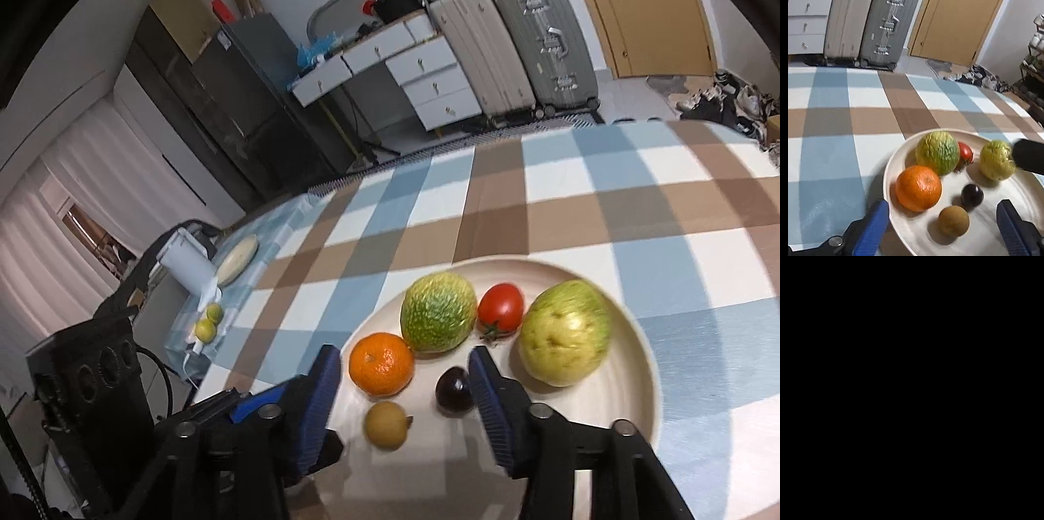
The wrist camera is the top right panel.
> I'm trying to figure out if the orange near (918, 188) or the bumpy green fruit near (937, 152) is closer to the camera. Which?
the orange
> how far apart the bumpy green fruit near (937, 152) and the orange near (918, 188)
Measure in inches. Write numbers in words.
two inches
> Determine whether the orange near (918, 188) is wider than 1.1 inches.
yes
